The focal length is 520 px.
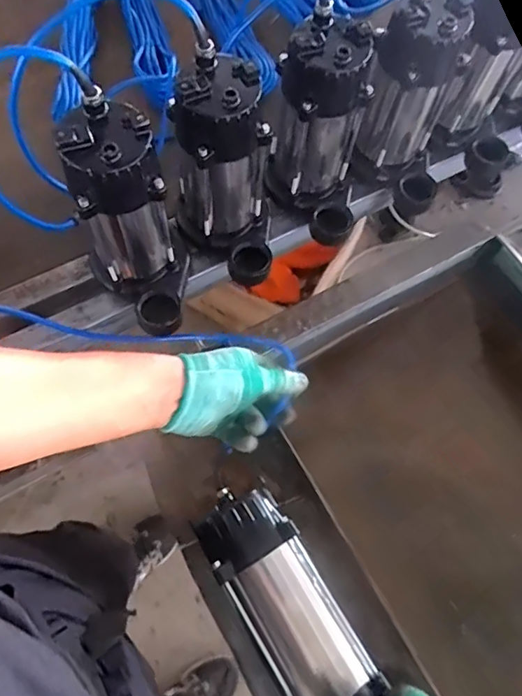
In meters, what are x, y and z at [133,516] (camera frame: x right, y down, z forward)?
(-0.327, 0.432, 1.345)

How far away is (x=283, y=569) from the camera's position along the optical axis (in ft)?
1.584

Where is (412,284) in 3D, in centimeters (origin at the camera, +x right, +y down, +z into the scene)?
(21.1, -8.9, 73.0)

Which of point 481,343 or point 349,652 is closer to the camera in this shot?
point 349,652

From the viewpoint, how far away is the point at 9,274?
67.3 centimetres

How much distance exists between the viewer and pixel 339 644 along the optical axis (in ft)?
1.536

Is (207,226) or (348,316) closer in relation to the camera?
(207,226)

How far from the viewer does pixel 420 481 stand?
0.831 metres

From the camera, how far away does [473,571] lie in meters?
0.756

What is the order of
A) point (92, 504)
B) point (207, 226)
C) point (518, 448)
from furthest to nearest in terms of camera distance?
point (92, 504) > point (518, 448) > point (207, 226)

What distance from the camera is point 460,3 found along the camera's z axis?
560 millimetres

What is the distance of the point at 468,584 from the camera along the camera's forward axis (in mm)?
752

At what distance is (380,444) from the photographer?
871mm

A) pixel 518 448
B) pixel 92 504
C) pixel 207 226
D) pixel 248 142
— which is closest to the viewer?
pixel 248 142

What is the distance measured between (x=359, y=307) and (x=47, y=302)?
0.411 metres

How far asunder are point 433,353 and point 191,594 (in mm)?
860

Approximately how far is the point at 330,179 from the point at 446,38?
20.6 centimetres

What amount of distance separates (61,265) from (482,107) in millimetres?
613

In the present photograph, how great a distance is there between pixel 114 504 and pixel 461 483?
901 mm

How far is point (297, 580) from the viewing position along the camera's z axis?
482mm

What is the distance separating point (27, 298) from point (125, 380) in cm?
32.2

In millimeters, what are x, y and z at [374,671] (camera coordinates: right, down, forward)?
(98, 281, 463)

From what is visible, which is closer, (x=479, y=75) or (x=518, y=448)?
(x=479, y=75)
